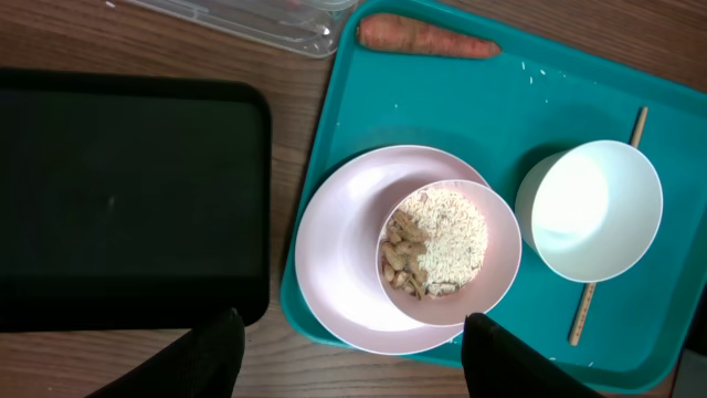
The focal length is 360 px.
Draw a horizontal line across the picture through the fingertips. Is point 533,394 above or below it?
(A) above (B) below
B
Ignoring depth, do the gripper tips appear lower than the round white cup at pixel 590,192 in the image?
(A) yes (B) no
A
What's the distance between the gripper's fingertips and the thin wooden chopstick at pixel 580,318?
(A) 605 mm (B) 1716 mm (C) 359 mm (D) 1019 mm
C
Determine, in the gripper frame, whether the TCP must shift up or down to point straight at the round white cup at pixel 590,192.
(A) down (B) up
A
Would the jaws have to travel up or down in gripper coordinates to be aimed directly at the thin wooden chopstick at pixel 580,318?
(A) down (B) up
A
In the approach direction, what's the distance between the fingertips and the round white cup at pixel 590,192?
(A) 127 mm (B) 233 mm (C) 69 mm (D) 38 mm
B
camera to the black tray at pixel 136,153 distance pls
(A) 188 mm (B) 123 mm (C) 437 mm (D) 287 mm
D
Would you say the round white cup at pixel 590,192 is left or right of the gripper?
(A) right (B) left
A
